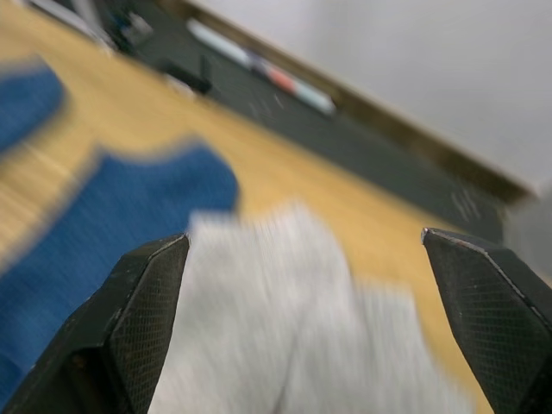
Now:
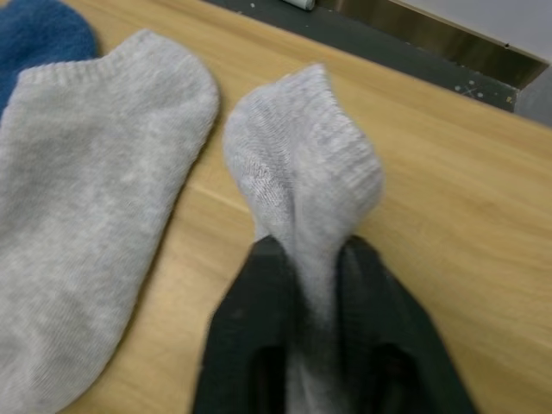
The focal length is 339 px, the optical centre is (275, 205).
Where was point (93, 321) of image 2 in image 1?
out of view
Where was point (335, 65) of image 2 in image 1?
[396, 223]
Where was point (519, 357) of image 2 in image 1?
out of view
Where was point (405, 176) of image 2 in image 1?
hidden
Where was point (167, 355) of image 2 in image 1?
out of view
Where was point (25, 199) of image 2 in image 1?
hidden
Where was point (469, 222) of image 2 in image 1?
hidden
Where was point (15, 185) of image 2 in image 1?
hidden
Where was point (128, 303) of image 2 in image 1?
out of view
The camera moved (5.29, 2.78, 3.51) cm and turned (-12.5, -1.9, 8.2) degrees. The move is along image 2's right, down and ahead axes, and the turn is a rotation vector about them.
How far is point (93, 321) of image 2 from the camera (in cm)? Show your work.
Same point in image 1: out of view, so can't triangulate
Depth by eye ≈ 12.9 cm
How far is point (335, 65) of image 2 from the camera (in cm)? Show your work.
Same point in image 1: (396, 223)
Lens distortion: small
Corrected for the turn = (396, 223) rotated by (12.5, 1.9, -8.2) degrees = (407, 130)
Parallax in x = 407 - 335 = 72 px
Pixels from centre = 407 - 275 = 132 px
Depth = (focal length × move right - pixels from centre × move ahead) / parallax = (339 × 5.29 - 132 × 3.51) / 72 = (1793.31 - 463.32) / 72 = 1329.99 / 72 = 18.5 cm
